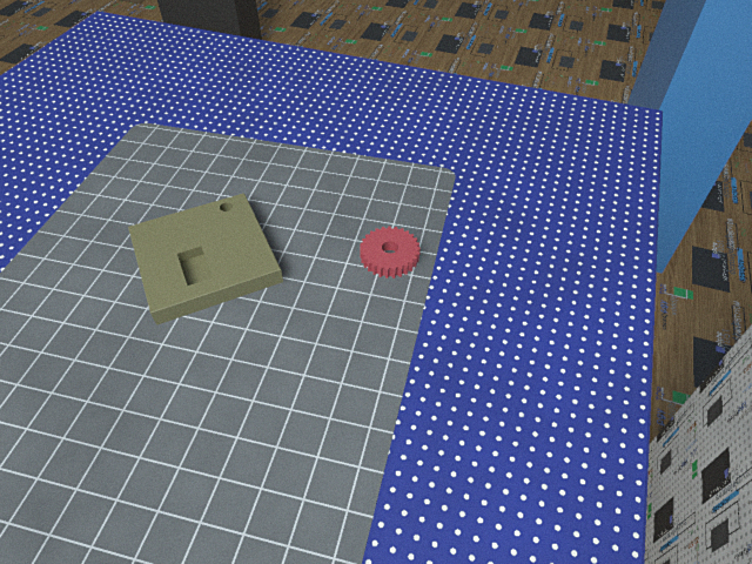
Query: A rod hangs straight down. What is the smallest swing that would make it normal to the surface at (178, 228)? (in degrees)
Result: 0 deg.
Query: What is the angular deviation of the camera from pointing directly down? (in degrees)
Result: 40 deg.
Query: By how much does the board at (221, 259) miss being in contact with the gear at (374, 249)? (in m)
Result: 0.057 metres.
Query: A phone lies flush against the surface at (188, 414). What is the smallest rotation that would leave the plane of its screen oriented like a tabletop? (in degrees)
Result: 0 deg.
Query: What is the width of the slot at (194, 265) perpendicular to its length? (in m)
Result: 0.017 metres.
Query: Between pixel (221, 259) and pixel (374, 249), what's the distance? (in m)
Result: 0.107 metres.
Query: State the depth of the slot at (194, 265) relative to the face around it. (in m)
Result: 0.008 metres.
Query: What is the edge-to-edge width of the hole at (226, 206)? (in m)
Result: 0.010 metres.
